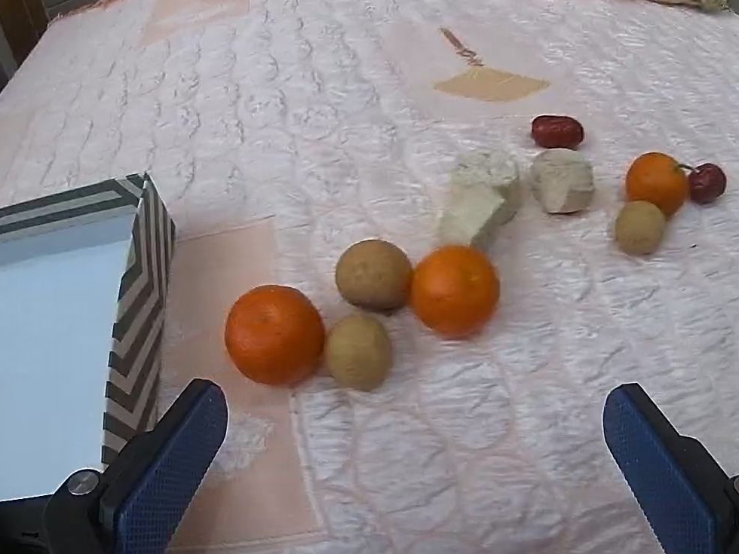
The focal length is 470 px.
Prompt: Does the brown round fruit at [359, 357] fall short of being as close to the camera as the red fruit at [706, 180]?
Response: no

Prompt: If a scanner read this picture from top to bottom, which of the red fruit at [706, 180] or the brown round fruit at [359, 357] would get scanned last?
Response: the brown round fruit

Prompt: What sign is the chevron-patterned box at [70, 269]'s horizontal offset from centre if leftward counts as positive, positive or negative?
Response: positive

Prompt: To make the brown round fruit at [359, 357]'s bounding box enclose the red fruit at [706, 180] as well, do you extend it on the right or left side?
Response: right

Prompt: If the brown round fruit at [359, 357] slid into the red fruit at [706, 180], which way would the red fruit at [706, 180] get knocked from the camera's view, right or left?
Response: right

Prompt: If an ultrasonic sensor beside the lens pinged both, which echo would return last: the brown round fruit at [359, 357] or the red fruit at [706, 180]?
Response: the red fruit

